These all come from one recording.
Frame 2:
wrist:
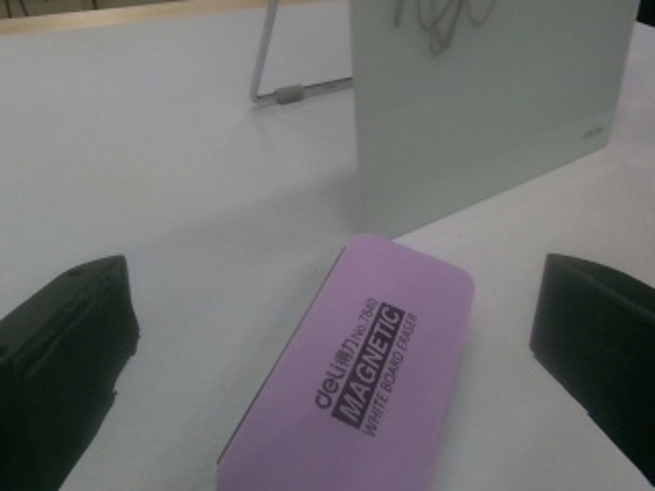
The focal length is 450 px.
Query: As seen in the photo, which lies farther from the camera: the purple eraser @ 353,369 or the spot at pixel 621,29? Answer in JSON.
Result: {"value": "spot at pixel 621,29"}
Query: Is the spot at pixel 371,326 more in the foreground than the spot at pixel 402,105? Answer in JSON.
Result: {"value": true}
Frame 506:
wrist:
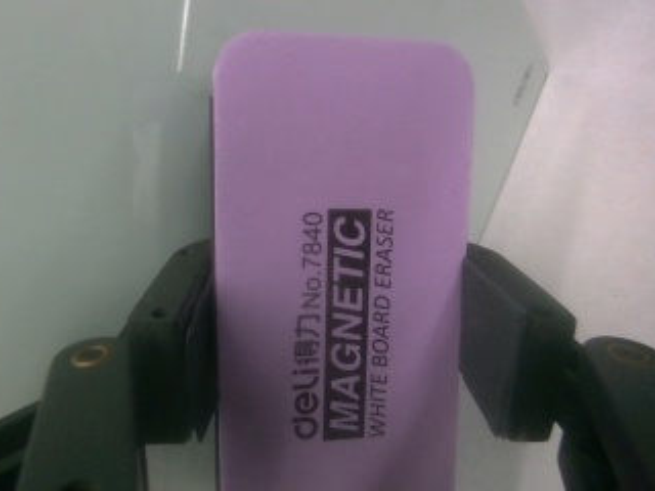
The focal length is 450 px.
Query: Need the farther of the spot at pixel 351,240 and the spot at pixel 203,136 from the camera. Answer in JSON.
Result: {"value": "spot at pixel 203,136"}
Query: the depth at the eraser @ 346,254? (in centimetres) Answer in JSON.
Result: {"value_cm": 8}
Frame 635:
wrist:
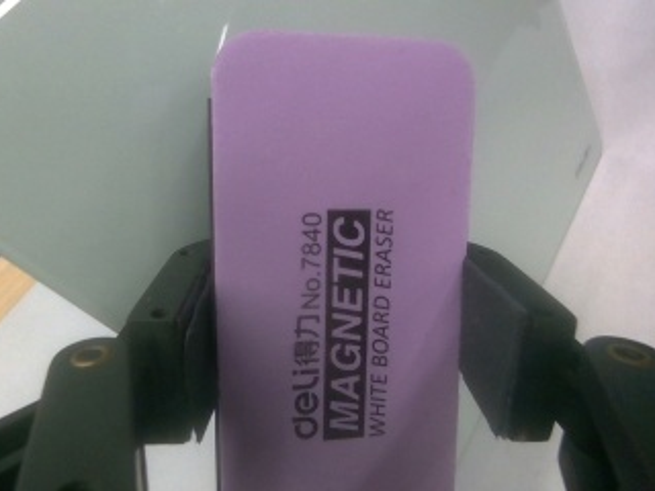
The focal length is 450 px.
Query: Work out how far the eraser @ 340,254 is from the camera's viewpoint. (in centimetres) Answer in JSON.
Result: {"value_cm": 8}
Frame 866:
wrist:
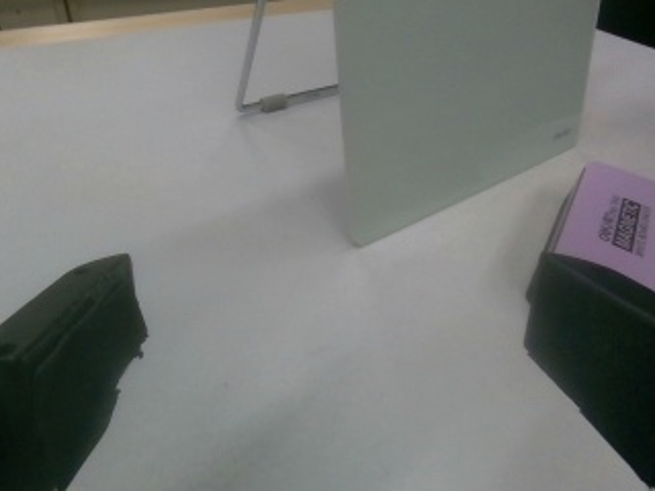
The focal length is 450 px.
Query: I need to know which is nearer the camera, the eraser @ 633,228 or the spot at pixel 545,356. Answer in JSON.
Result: {"value": "spot at pixel 545,356"}
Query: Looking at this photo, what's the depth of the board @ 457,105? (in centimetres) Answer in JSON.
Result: {"value_cm": 24}
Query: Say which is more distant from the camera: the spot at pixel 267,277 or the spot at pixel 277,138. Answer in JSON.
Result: {"value": "spot at pixel 277,138"}
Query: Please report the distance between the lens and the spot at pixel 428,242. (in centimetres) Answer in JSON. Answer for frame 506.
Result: {"value_cm": 8}
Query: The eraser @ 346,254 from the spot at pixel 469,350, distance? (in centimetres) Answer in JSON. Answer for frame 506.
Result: {"value_cm": 3}
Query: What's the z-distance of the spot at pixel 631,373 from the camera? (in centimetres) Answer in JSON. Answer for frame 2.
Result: {"value_cm": 7}
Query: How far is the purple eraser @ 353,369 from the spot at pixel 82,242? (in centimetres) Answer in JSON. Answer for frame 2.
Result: {"value_cm": 13}
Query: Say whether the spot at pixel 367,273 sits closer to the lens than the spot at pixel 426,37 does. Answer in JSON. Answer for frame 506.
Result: {"value": true}
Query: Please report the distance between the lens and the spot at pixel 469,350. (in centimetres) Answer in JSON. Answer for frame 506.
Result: {"value_cm": 8}
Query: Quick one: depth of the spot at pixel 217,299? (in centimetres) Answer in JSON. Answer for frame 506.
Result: {"value_cm": 8}
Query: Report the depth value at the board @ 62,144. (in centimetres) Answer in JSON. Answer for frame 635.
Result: {"value_cm": 9}
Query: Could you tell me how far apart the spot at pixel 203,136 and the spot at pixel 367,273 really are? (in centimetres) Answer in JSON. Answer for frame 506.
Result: {"value_cm": 7}
